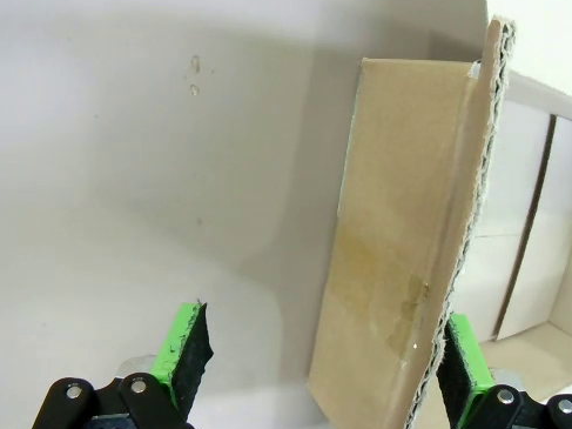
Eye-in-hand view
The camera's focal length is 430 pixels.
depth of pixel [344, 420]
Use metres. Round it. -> about 0.25 m
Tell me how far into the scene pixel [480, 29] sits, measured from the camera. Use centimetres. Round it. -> about 29 cm
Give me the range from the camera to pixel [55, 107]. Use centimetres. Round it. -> about 20 cm
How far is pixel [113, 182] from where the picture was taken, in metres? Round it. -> about 0.23 m
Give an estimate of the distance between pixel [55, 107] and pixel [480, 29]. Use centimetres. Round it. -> about 31 cm
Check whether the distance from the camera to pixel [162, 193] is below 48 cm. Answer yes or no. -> yes
